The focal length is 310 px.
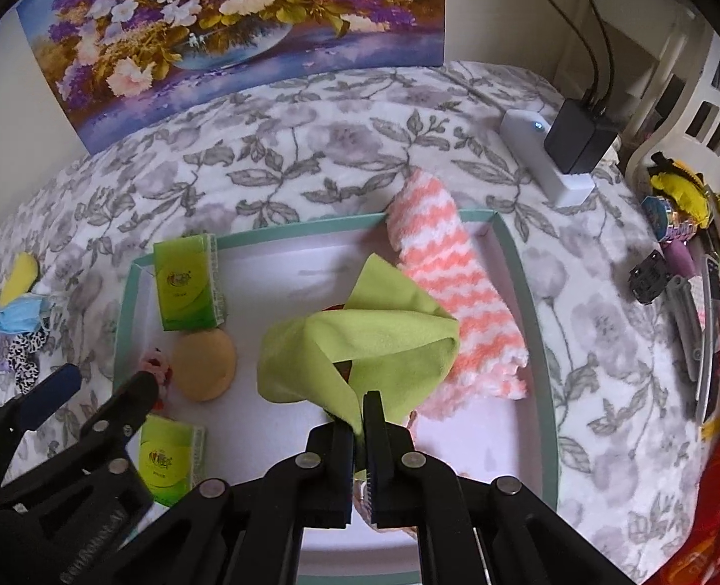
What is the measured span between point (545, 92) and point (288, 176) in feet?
1.327

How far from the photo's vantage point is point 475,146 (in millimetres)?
271

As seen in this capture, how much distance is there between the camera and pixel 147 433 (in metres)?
0.155

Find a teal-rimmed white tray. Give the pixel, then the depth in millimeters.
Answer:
(528, 286), 178 millimeters

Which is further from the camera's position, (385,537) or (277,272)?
(277,272)

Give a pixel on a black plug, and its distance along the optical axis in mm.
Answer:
[560, 161], 218 mm

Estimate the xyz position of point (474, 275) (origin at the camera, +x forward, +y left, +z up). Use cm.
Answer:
(18.8, -7.3, 1.1)

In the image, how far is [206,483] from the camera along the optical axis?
60 millimetres

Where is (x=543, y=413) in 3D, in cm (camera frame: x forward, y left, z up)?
(15.5, -11.4, -7.2)

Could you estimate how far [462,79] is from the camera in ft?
1.084

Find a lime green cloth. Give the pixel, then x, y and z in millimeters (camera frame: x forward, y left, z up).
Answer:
(362,351), at (123, -1, -24)

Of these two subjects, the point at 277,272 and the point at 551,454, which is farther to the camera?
the point at 277,272

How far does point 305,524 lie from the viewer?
0.202ft

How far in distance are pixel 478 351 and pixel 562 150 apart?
0.681 feet

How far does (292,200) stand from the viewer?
251mm

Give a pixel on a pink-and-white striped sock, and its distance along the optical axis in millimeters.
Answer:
(453, 291), 176 millimeters

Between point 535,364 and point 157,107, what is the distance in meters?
0.550

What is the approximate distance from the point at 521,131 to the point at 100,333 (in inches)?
18.01

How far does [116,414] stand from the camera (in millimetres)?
90

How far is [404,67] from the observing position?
0.343m
